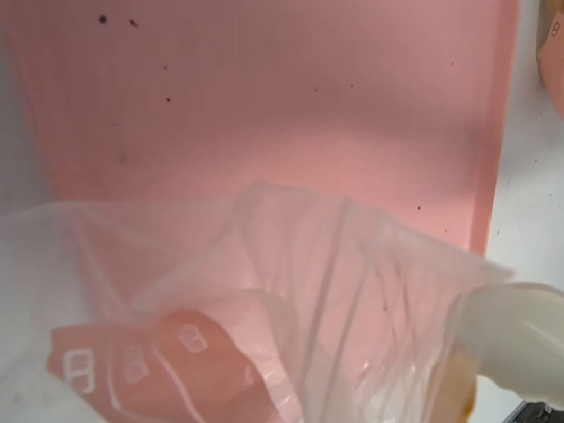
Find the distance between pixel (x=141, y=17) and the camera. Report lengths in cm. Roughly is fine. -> The estimated depth of pixel (x=141, y=17) from the camera is 12 centimeters.
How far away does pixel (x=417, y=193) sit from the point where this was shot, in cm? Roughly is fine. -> Relative to the camera, pixel (x=417, y=193) sits at a depth of 21 centimeters.
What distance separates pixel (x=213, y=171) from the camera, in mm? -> Pixel (x=213, y=171) has a depth from the camera of 143 millimeters.
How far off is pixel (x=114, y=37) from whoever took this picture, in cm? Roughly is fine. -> The distance between the lens and pixel (x=114, y=37) is 12 centimeters.
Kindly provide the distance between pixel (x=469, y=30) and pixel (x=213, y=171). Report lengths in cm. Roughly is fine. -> From pixel (x=469, y=30) to pixel (x=213, y=171) it is 16 centimeters.
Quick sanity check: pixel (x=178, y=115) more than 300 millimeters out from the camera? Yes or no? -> no
